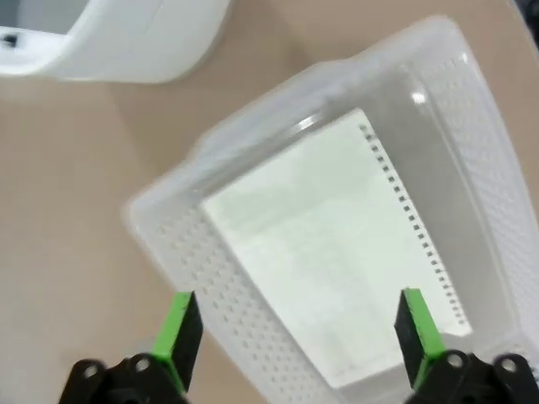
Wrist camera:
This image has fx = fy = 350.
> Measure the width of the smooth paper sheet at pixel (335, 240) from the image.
Around 5.4 inches
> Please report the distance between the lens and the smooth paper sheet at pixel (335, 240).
Around 10.3 inches
